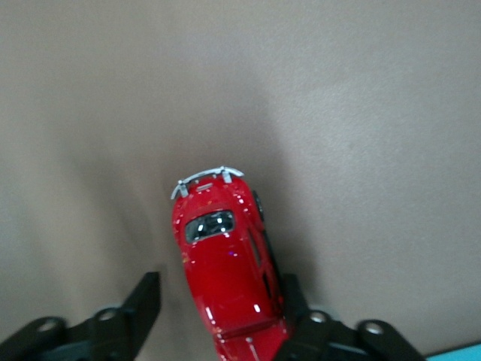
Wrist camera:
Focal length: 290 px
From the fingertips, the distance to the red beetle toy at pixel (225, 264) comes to 4.2 centimeters.
